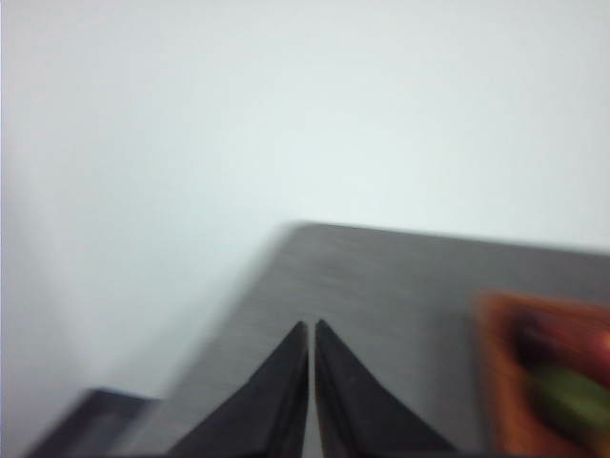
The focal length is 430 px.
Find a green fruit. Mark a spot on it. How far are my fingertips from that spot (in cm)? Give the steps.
Where the fingertips would meet: pixel (315, 333), depth ≈ 12.3 cm
Green fruit: pixel (568, 400), depth ≈ 39.6 cm
Forward = object depth − fingertip depth = 39.6 − 12.3 = 27.3 cm
Right of the fingertips ≈ 23.2 cm
Down from the fingertips ≈ 12.6 cm
Total distance = √(forward² + right² + down²) = √(27.3² + 23.2² + 12.6²) = 38.0 cm
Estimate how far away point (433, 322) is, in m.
0.59
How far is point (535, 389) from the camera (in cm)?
42.2
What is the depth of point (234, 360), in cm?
53.4
